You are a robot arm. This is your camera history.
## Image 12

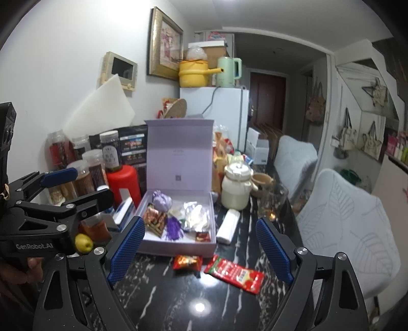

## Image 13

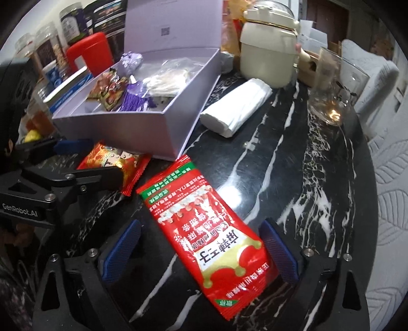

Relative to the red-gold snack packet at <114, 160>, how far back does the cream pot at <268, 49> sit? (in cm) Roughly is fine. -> Approximately 3 centimeters
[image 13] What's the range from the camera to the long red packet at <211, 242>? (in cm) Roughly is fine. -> Approximately 10 centimeters
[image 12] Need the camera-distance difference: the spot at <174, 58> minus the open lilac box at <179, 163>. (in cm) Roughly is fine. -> Approximately 42 centimeters
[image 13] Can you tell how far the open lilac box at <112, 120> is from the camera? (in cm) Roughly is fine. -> Approximately 13 centimeters
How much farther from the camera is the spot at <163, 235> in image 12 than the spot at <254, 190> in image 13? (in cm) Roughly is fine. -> 28 centimeters
